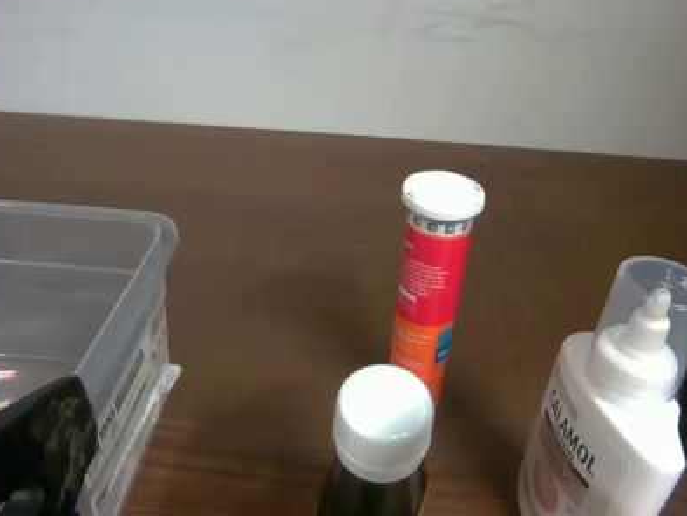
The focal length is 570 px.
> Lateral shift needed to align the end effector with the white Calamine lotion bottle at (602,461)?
0.080 m to the right
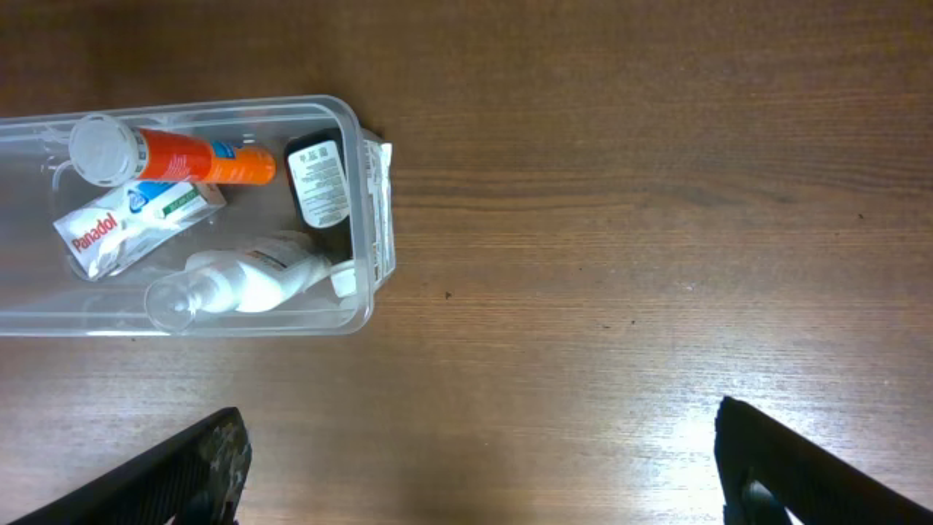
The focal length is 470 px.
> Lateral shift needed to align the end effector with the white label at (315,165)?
0.099 m to the left
